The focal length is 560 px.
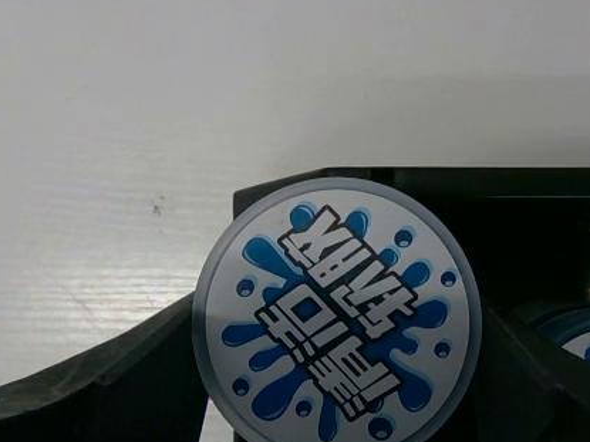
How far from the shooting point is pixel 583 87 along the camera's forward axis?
229 mm

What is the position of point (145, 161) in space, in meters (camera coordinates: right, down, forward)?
(-0.064, -0.026, 0.254)

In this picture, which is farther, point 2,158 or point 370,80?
point 2,158

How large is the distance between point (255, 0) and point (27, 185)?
5.11 inches

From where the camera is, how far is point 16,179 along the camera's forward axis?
262mm

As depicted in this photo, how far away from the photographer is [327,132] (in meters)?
0.243

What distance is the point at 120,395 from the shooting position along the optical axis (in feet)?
0.299

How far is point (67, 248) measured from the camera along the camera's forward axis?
256 millimetres

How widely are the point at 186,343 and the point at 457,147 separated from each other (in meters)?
0.157

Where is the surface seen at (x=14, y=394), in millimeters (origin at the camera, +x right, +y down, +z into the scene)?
(-40, 25, 84)

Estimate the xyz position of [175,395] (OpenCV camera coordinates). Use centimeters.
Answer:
(-2.4, 3.5, 11.5)

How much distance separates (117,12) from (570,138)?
0.208 meters

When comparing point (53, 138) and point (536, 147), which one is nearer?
point (536, 147)

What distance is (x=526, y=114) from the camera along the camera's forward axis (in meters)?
0.232

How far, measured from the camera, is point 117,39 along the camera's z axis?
0.261 metres

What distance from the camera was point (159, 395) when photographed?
0.108 metres

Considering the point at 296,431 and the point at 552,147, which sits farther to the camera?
the point at 552,147

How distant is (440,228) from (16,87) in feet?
0.732

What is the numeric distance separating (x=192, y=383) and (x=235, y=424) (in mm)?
15

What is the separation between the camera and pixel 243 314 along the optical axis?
4.77 inches

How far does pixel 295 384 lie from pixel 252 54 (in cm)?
17.3

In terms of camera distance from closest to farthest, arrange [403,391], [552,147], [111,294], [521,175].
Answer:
1. [403,391]
2. [521,175]
3. [552,147]
4. [111,294]

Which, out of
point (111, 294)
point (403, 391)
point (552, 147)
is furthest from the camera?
point (111, 294)
